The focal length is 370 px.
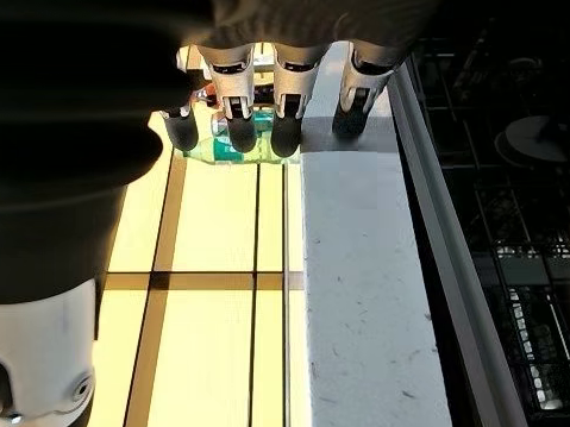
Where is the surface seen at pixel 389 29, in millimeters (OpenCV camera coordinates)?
(21, -37, 83)

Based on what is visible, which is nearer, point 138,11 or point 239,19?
point 138,11

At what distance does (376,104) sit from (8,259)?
0.481 feet

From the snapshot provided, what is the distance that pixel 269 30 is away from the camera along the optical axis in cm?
7.9

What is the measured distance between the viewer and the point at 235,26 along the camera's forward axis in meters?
0.08

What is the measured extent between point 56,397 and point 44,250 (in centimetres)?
3.8

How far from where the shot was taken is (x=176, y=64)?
0.206 ft

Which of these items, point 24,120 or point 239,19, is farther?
point 239,19

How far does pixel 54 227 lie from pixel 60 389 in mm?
41

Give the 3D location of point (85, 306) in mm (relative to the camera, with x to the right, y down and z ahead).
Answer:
(-40, 18, 70)

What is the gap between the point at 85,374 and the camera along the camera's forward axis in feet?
0.26

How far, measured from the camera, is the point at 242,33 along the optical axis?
0.08m

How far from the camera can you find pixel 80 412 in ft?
0.26

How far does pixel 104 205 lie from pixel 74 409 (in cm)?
5.2

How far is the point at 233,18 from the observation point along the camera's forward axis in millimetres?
67

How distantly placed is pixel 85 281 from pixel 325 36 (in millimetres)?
69

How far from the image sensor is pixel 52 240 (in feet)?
0.19

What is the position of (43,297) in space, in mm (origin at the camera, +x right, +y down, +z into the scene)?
(-43, 15, 62)

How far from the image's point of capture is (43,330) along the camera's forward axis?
0.214 feet
